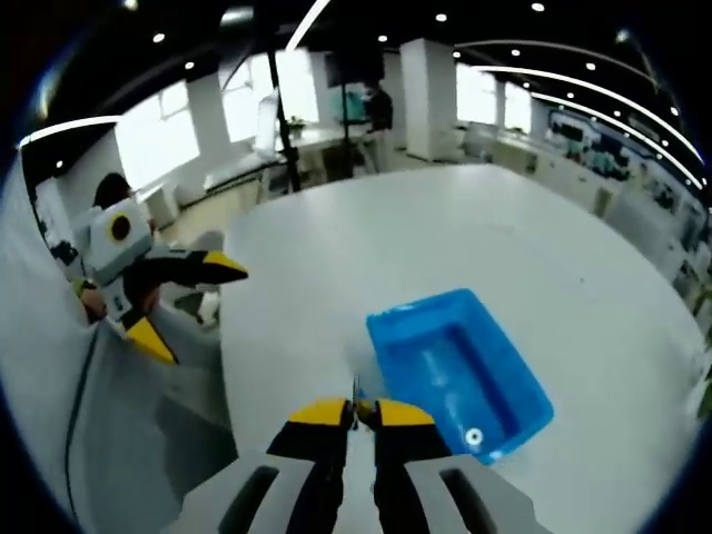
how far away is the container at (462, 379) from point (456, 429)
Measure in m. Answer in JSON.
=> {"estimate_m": 0.06}
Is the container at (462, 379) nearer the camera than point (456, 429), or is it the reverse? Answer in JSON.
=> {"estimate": "point (456, 429)"}
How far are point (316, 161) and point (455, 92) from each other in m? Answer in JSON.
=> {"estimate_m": 2.80}
